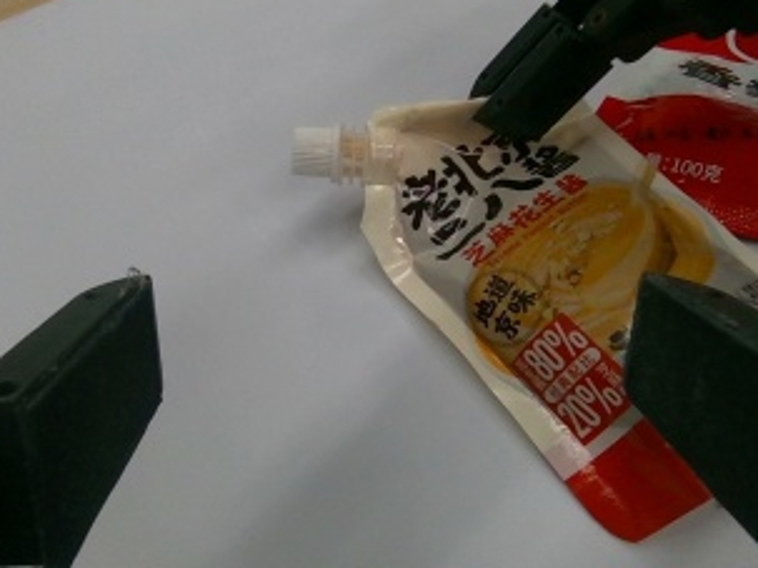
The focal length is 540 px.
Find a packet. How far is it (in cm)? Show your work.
Pixel: (519, 231)
Edge pixels: (460, 351), (662, 176)
Apparent size = √((662 - 460)² + (351 - 176)²) = 267 px
True size ≈ 9.1 cm
Distance from the camera = focal length × true size / apparent size = 540 × 9.1 / 267 = 18.4 cm
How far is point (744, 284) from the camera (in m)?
0.154
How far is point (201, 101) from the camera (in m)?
0.269
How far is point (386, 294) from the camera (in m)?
0.190
